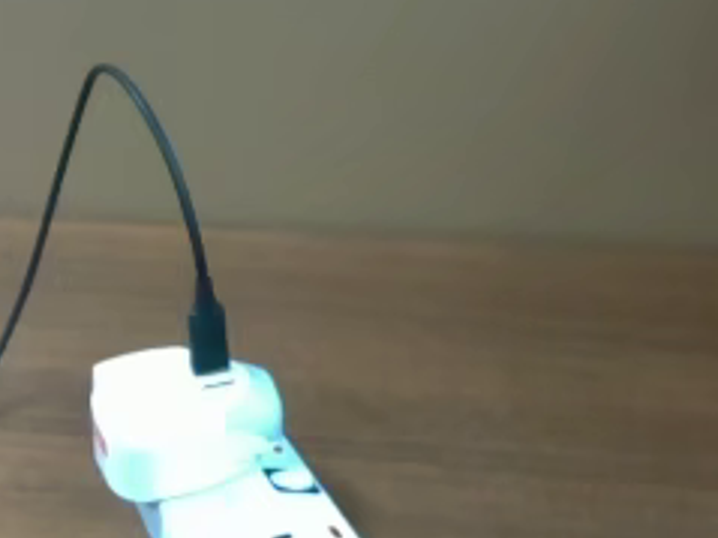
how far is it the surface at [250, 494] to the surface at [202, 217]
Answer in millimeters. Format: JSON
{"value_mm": 314}
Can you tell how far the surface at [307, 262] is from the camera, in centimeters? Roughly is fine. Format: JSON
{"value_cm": 59}
